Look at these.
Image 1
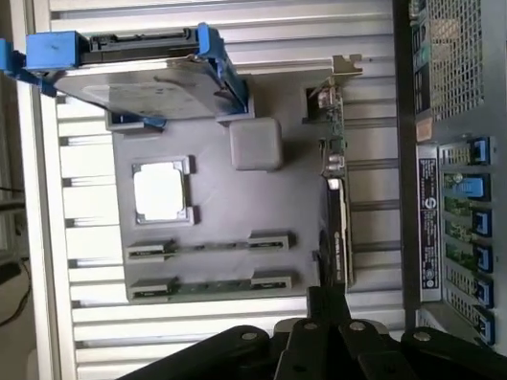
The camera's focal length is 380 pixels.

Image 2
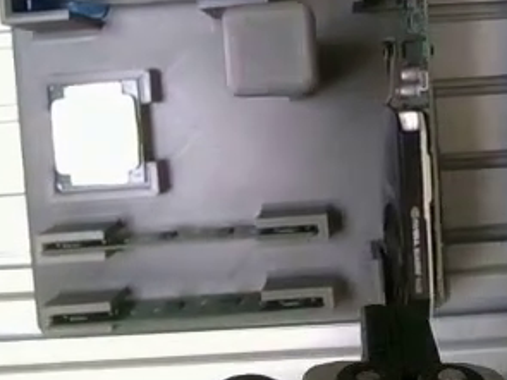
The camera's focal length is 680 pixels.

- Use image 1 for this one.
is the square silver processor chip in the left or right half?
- left
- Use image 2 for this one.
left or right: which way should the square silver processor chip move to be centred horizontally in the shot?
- right
